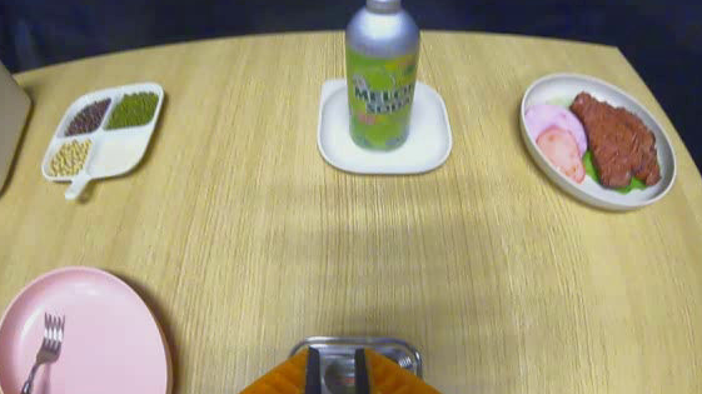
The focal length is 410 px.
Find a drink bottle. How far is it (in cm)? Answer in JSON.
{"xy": [382, 63], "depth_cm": 29.7}
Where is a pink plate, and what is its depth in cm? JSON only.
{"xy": [103, 350], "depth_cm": 29.5}
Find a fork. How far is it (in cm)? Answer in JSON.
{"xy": [49, 353], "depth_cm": 28.9}
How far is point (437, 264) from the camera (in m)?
0.332
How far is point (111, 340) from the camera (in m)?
0.300
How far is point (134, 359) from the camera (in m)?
0.290
